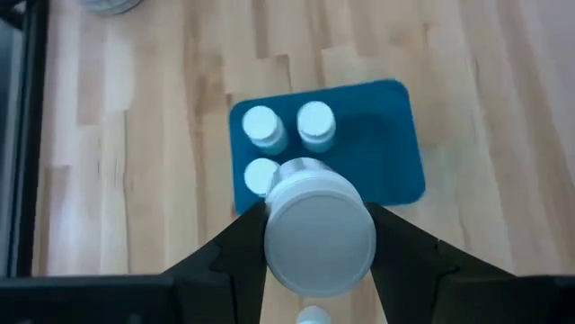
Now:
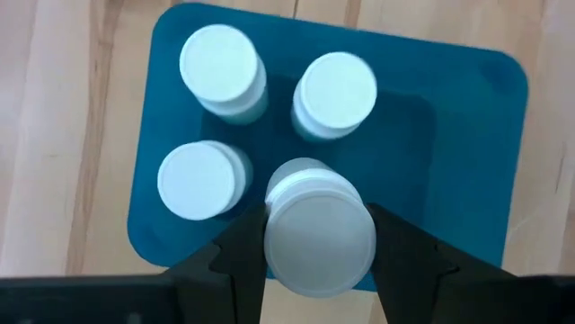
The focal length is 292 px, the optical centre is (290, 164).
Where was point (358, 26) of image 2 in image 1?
[325, 87]
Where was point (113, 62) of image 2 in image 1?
[203, 140]
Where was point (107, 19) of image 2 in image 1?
[196, 120]
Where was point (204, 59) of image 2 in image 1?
[253, 122]
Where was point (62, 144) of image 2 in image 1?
[185, 189]
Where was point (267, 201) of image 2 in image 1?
on the gripper
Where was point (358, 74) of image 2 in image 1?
[321, 109]
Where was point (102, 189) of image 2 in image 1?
[210, 208]
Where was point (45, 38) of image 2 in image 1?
[168, 138]
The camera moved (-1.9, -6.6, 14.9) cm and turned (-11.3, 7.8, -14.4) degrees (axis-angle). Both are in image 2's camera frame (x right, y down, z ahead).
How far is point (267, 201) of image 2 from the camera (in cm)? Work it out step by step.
Same point in image 1: it moves with the camera, so can't triangulate
Depth by eye ≈ 10.5 cm
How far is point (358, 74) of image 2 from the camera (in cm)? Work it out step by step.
Same point in image 1: (321, 109)
Lens distortion: small
With the camera's turn undone = (321, 109) rotated by (11.3, -7.8, 14.4) degrees = (303, 53)
Disparity in x = 303 - 358 = -55 px
Pixels from centre = 303 - 290 = 13 px
Depth = (focal length · move right - pixels from centre · move ahead) / disparity = (292 · (-1.9) - 13 · 14.9) / (-55) = (-554.8 - 193.7) / (-55) = -748.5 / (-55) = 13.6 cm
